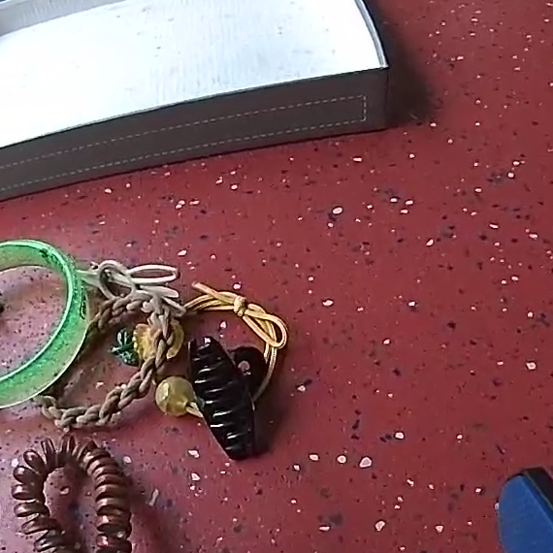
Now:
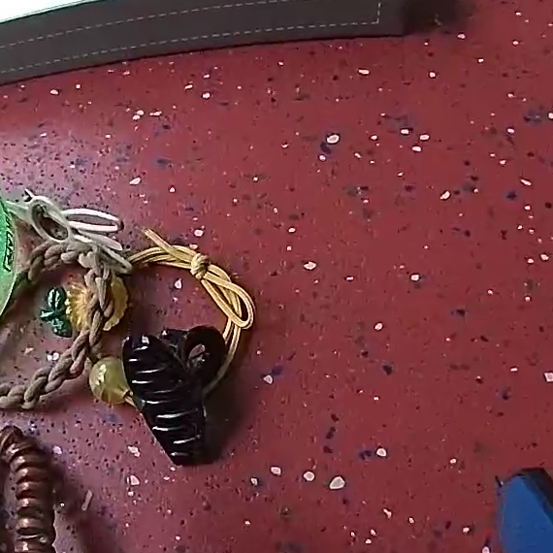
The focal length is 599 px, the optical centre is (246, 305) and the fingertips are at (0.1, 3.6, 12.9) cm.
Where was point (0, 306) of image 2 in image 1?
[74, 349]
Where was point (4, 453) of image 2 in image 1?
[81, 461]
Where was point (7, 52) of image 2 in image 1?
[63, 157]
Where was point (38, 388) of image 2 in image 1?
[111, 405]
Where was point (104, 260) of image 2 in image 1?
[164, 304]
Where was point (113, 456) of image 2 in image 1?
[175, 459]
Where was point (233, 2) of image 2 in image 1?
[249, 110]
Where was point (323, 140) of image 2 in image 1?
[329, 212]
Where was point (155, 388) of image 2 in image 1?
[212, 386]
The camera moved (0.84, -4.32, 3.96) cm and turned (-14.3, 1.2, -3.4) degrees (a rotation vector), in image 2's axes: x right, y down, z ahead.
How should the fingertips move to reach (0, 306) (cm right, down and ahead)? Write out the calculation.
Match in image 1: (74, 349)
Lens distortion: significant, but it mostly cancels in the depth
Corrected for the turn = (74, 349) rotated by (14.3, -1.2, 3.4) degrees = (60, 187)
Shift in y = 187 - 306 = -119 px
Pixels from centre = 187 - 305 = -118 px
Depth = (focal length * move down - pixels from centre * move ahead) / shift = (599 * (-4.32) - (-118) * 3.96) / (-119) = (-2587.68 - (-467.28)) / (-119) = -2120.4 / (-119) = 17.8 cm
Right of the camera: about -7.8 cm
Down from the camera: about 0.0 cm
Offset = (right, down, depth) - fingertips = (-7.8, 0.0, 17.8) - (0.1, 3.6, 12.9) = (-7.9, -3.6, 4.9) cm
Would closing now pinch that exact spot? no
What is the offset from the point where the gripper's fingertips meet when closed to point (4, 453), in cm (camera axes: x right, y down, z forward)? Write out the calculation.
Match in image 1: (81, 461)
Lens distortion: significant, but it mostly cancels in the depth
Corrected for the turn = (81, 461) rotated by (14.3, -1.2, 3.4) degrees = (68, 299)
Shift in y = 299 - 453 = -154 px
Pixels from centre = 299 - 305 = -6 px
Depth = (focal length * move down - pixels from centre * move ahead) / shift = (599 * (-4.32) - (-6) * 3.96) / (-154) = (-2587.68 - (-23.76)) / (-154) = -2563.92 / (-154) = 16.6 cm
Right of the camera: about -7.3 cm
Down from the camera: about 4.5 cm
Offset = (right, down, depth) - fingertips = (-7.3, 4.5, 16.6) - (0.1, 3.6, 12.9) = (-7.4, 0.9, 3.7) cm
Would closing now pinch that exact spot? no
